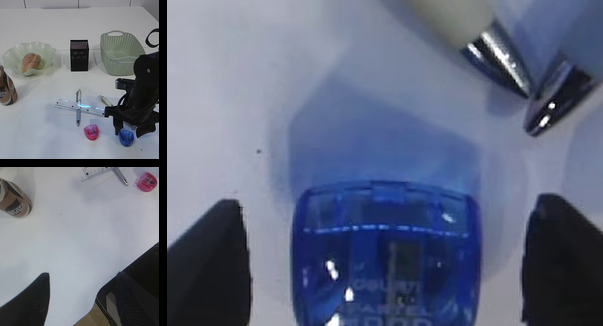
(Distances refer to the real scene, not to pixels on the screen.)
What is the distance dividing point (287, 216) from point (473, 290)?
43 millimetres

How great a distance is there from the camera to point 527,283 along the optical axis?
119mm

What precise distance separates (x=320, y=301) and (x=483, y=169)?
0.04m

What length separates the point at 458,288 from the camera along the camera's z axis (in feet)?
0.41

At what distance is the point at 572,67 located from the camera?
112 millimetres

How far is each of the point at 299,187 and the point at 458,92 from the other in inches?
1.57

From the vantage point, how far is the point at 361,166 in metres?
0.14

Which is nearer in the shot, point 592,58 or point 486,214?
point 592,58

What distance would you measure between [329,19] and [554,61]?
4.3 cm

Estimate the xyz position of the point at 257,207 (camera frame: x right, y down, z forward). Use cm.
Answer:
(-2.7, 0.9, 14.1)

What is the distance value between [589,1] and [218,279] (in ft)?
0.26

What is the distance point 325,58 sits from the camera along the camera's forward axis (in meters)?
0.12

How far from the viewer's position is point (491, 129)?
12.9 cm

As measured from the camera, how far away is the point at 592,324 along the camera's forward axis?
0.295ft

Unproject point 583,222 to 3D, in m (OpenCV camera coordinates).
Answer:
(0.032, 0.009, 0.106)

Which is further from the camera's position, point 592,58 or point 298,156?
point 298,156

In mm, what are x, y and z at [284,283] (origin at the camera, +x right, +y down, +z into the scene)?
(-23, 27, 150)

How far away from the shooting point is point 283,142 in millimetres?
133

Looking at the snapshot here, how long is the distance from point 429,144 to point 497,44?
0.093 feet

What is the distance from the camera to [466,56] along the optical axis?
0.368ft

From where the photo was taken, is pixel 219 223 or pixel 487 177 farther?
pixel 487 177
